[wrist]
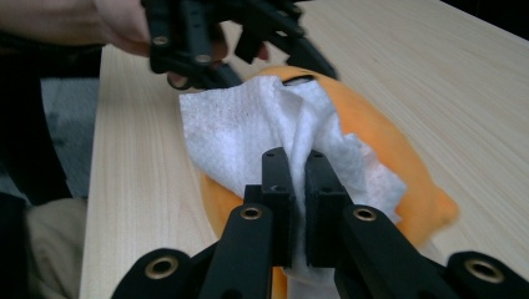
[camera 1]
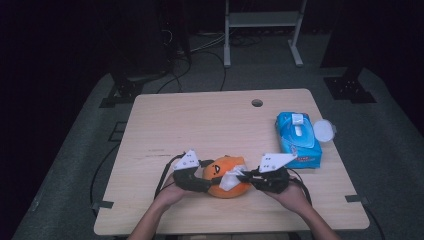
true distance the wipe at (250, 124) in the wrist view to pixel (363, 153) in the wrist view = 47 millimeters
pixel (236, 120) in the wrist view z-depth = 118 millimeters
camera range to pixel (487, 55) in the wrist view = 375 millimeters
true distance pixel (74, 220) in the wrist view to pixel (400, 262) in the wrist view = 338 millimeters
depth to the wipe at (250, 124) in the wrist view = 115 millimeters
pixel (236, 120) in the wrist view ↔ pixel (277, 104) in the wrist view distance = 19 millimeters
